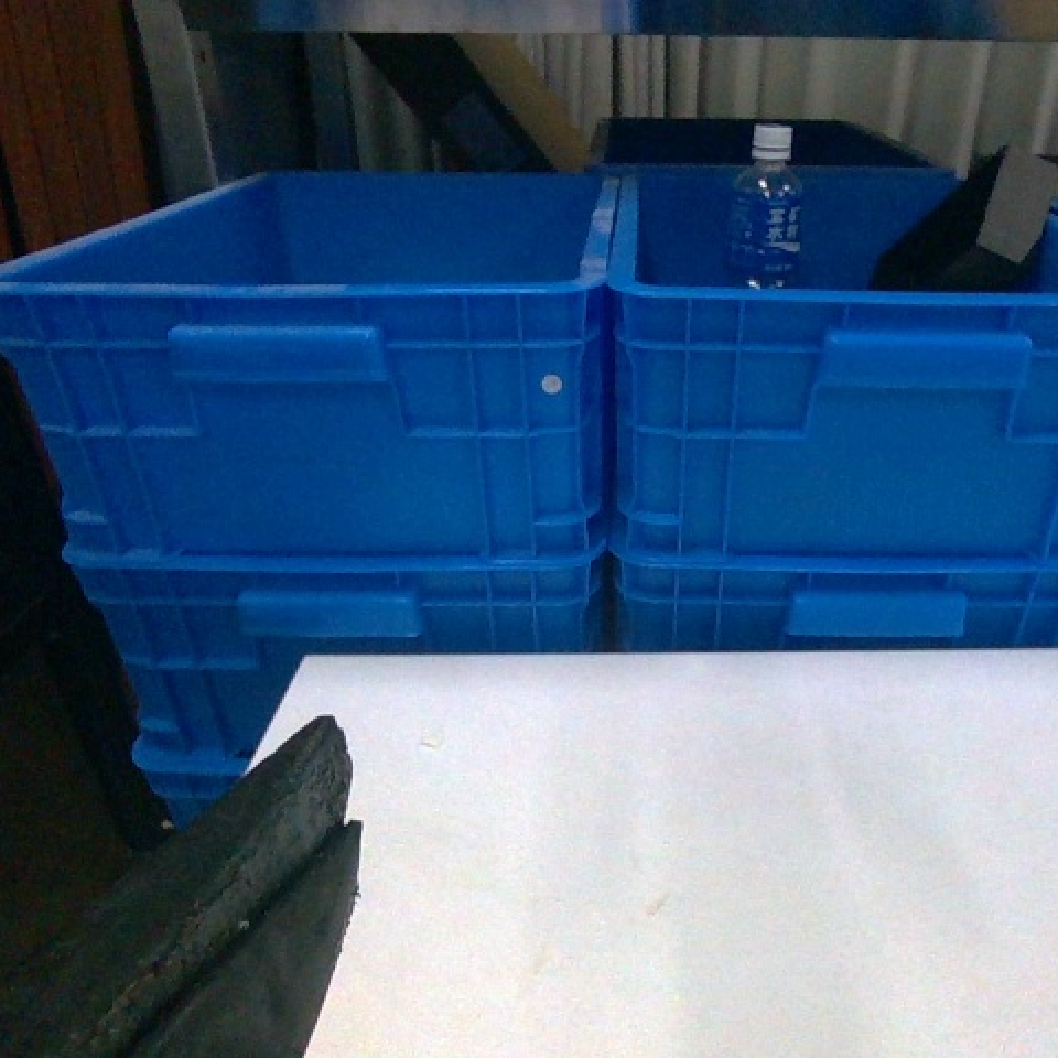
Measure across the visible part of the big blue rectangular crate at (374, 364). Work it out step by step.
True size ≈ 30.4 cm
Opposite edges: (11, 362), (602, 366)
Size in the image = √((602 - 11)² + (366 - 362)²) = 591 px
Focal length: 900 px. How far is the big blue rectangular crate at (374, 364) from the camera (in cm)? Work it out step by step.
Depth = focal length · true size / size in the image = 900 · 30.4 / 591 = 46.3 cm
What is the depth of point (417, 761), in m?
0.45
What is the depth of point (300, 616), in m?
0.51
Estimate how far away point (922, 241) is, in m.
0.75
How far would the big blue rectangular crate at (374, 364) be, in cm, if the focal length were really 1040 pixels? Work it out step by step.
Depth = focal length · true size / size in the image = 1040 · 30.4 / 591 = 53.5 cm
